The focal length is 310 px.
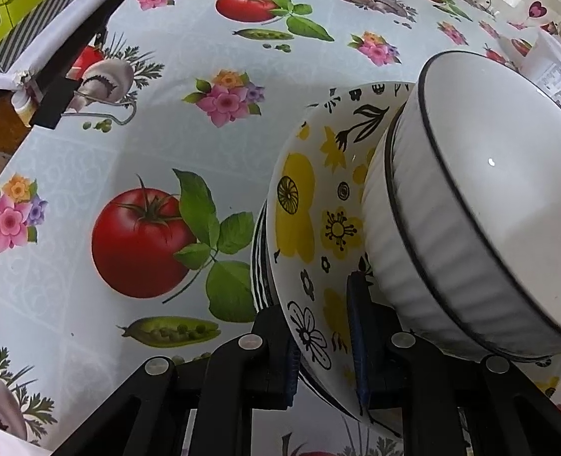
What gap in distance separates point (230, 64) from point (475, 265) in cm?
23.6

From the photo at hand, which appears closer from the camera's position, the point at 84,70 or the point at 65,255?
the point at 65,255

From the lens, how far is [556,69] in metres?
0.268

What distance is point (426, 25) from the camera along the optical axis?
31.6 cm

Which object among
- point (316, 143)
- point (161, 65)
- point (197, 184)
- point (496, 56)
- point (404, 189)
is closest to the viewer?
point (404, 189)

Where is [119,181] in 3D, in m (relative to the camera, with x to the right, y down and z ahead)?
(-0.106, -0.027, 0.180)

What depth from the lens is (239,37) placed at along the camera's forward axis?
9.36 inches

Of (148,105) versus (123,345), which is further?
(148,105)

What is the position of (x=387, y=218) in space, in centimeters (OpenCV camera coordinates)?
(3.0, -0.2, 8.4)

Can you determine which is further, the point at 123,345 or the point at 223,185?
the point at 223,185

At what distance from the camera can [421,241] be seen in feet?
0.233

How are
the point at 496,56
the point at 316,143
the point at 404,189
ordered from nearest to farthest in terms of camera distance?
the point at 404,189 → the point at 316,143 → the point at 496,56

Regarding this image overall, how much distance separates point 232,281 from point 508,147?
0.526ft

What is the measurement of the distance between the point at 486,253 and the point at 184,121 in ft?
0.662

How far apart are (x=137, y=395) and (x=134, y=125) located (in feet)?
0.611

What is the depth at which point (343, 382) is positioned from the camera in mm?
88

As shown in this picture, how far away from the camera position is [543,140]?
0.329ft

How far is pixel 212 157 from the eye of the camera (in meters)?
0.197

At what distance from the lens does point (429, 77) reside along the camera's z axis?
77mm

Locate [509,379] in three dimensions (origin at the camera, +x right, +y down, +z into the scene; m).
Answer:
(0.053, 0.039, 0.053)

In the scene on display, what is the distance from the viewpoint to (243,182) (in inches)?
7.68

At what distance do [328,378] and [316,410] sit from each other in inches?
3.65

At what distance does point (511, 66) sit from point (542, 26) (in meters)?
0.285
